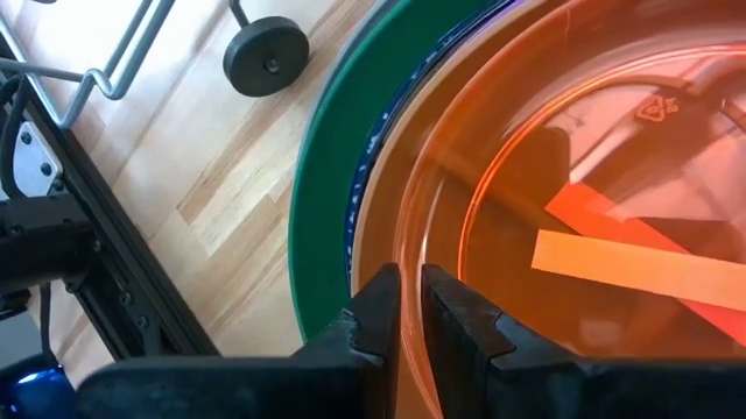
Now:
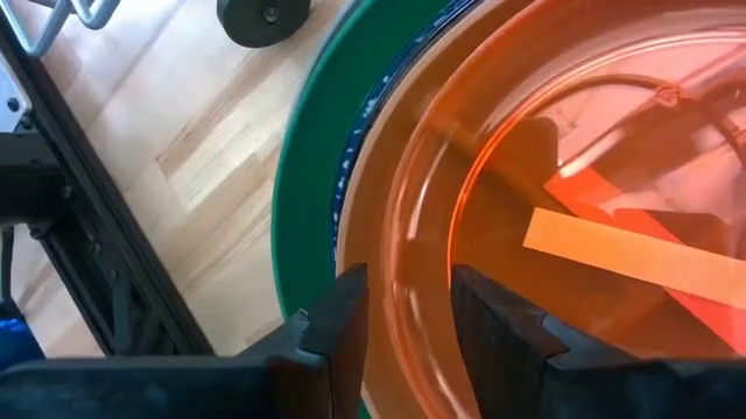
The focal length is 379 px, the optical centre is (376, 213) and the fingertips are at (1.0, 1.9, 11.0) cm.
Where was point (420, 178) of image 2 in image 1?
[423, 213]
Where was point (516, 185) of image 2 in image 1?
[519, 207]
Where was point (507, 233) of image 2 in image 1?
[514, 257]
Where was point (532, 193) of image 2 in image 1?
[534, 215]
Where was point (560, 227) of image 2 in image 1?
[565, 247]
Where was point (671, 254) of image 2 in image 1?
[680, 264]
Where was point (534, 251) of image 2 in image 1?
[543, 272]
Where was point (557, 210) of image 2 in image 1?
[561, 230]
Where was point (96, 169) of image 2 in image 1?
[122, 222]
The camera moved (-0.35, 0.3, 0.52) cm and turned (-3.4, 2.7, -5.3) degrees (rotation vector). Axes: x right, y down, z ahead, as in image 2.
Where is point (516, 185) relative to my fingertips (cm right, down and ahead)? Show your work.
Same point in image 1: (519, 207)
Lens distortion: small
With the camera's turn undone = (519, 207) rotated by (3.4, -2.7, 5.3) degrees = (500, 197)
Shift in x = 500 - 516 = -16 px
Pixels from centre = 500 - 376 = 124 px
Depth = (focal length * move right - pixels from centre * move ahead) / shift = (379 * (-0.35) - 124 * 0.52) / (-16) = (-132.65 - 64.48) / (-16) = -197.13 / (-16) = 12.3 cm
Right of the camera = (x - centre x) * depth / focal length = (516 - 376) * 12.3 / 379 = 4.5 cm
Down from the camera = (y - centre y) * depth / focal length = (185 - 213) * 12.3 / 379 = -0.9 cm
From the fingertips = (right, down, depth) - fingertips = (4.5, -0.9, 12.3) - (1.0, 1.9, 11.0) = (3.5, -2.8, 1.3) cm
Between the fingers? no
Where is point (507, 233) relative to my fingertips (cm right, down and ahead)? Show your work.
Same point in image 1: (514, 257)
Lens distortion: small
With the camera's turn undone = (514, 257) rotated by (3.4, -2.7, 5.3) degrees = (490, 245)
Shift in x = 490 - 507 = -17 px
Pixels from centre = 490 - 376 = 114 px
Depth = (focal length * move right - pixels from centre * move ahead) / shift = (379 * (-0.35) - 114 * 0.52) / (-17) = (-132.65 - 59.28) / (-17) = -191.93 / (-17) = 11.3 cm
Right of the camera = (x - centre x) * depth / focal length = (507 - 376) * 11.3 / 379 = 3.9 cm
Down from the camera = (y - centre y) * depth / focal length = (233 - 213) * 11.3 / 379 = 0.6 cm
From the fingertips = (right, down, depth) - fingertips = (3.9, 0.6, 11.3) - (1.0, 1.9, 11.0) = (2.9, -1.3, 0.3) cm
Between the fingers? maybe
